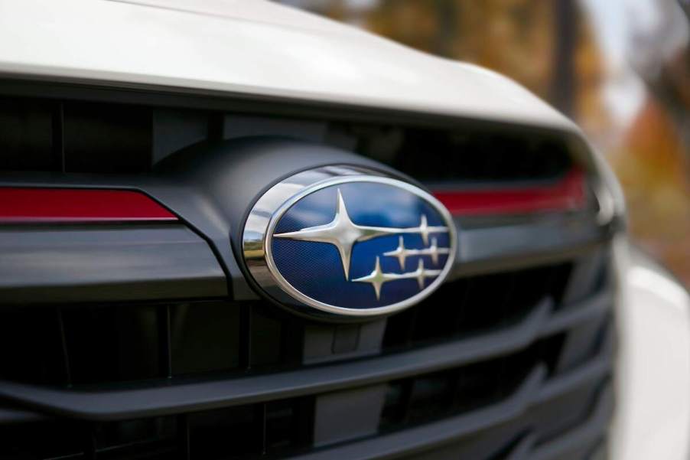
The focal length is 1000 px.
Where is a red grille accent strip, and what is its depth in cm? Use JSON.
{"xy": [518, 197], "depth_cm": 85.7}
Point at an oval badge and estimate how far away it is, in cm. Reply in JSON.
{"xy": [349, 243], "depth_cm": 64.6}
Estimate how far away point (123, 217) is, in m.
0.62
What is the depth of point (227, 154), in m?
0.66
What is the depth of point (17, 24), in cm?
59.7
